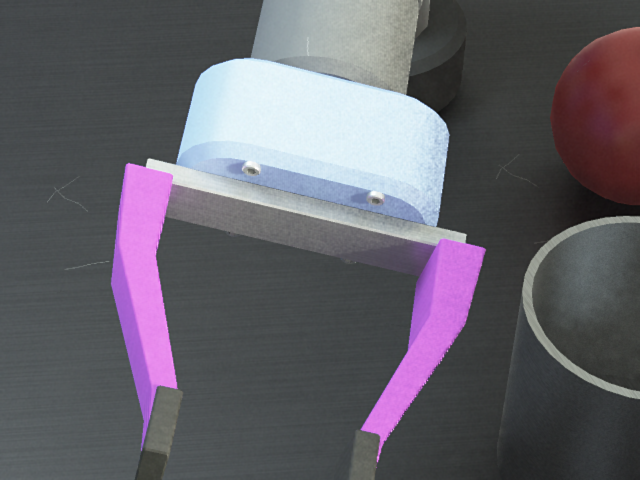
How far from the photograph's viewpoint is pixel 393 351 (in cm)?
55.7

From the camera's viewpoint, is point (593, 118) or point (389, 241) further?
point (593, 118)

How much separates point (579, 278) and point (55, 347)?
19.9 cm

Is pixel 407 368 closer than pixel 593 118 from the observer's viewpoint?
Yes

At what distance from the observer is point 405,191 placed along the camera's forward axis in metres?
0.390

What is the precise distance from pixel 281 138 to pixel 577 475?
0.161 m

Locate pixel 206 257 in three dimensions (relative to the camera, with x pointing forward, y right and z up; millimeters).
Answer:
(591, -46, -7)

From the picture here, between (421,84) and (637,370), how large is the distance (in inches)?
6.51

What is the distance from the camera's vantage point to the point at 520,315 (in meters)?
0.469

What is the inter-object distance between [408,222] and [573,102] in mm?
209

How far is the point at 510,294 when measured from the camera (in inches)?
22.79

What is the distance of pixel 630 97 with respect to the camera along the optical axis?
1.870 ft

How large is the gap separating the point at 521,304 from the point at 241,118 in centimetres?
12.7

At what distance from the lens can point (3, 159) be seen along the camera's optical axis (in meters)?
0.632

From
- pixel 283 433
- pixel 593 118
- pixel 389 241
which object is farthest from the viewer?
pixel 593 118

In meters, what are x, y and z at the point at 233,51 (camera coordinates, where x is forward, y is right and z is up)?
(0.687, -0.041, 0.088)

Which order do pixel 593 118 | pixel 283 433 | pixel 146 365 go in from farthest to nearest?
pixel 593 118 > pixel 283 433 > pixel 146 365

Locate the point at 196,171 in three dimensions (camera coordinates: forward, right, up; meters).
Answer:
(0.392, -0.033, 0.018)

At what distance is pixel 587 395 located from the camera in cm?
44.4

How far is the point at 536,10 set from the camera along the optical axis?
28.10 inches

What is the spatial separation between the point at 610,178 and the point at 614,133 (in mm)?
20

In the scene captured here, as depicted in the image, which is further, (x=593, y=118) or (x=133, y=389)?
(x=593, y=118)

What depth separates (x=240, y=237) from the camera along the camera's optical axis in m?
0.600
